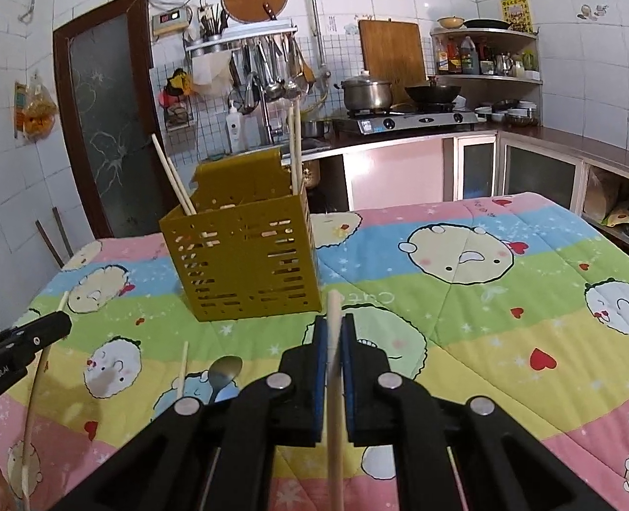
### how far away is the loose chopstick at (182, 367) from the camera in this shot
Looking through the camera, the loose chopstick at (182, 367) is about 26.8 cm away.

### Check whether the holder at (243, 261) lies at a greater depth than the pot at (364, 93).
No

### Along the viewing direction, how far away is the spot at pixel (292, 418)?
In this image, the depth of the spot at pixel (292, 418) is roughly 6.8 cm.

### I need to know: is the spot at pixel (153, 280) over 18 cm from the camera?
Yes

### What distance is the spot at pixel (126, 200) from the camera at?
The estimated depth of the spot at pixel (126, 200) from the camera is 150.3 cm.

### Tell me whether the spot at pixel (444, 80) is closer to the camera than the spot at pixel (505, 399).
No

